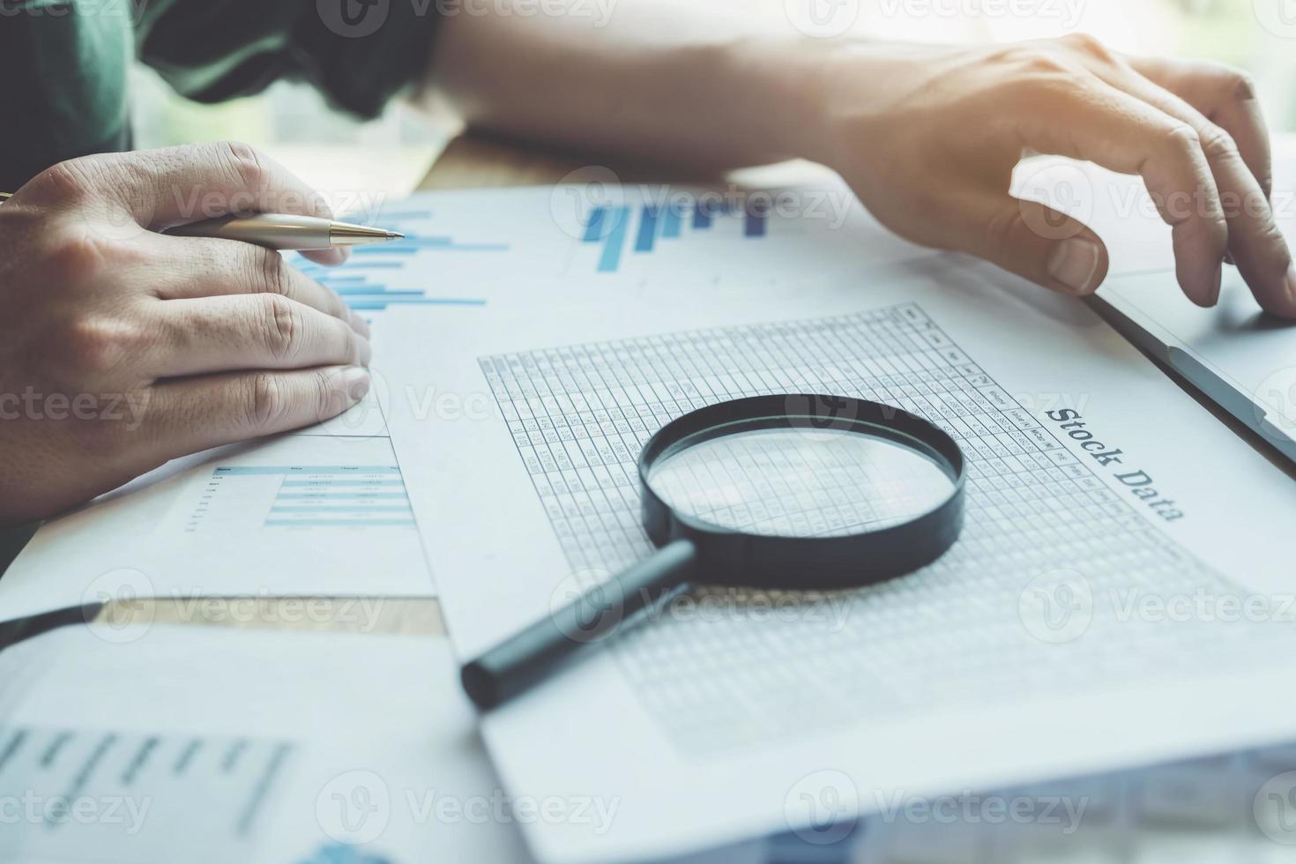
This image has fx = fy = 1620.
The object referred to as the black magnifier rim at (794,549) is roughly 8.0 centimeters long.
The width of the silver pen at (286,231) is 1.1 centimeters.
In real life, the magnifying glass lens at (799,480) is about 8.1 centimeters long.
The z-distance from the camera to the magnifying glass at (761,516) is 41.4 centimeters.
